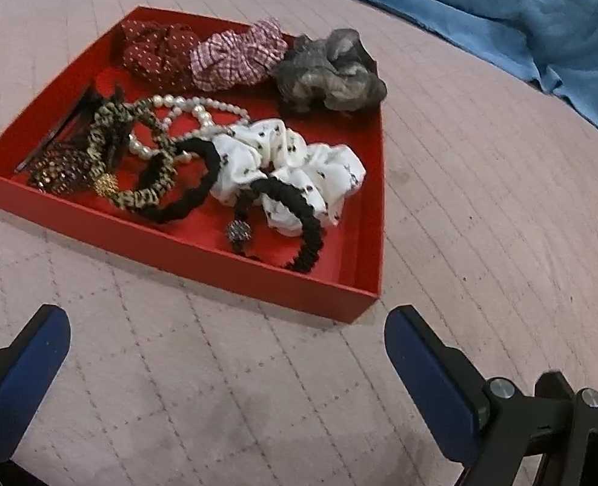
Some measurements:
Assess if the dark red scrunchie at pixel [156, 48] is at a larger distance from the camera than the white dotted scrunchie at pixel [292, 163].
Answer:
yes
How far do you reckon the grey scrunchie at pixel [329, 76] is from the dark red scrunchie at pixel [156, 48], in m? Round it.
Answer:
approx. 0.15 meters
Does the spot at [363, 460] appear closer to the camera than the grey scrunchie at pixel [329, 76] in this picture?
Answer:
yes
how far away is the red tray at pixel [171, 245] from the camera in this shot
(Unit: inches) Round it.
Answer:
approx. 7 inches
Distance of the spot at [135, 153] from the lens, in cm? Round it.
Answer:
approx. 22 centimeters
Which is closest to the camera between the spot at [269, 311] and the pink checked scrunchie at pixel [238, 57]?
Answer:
the spot at [269, 311]
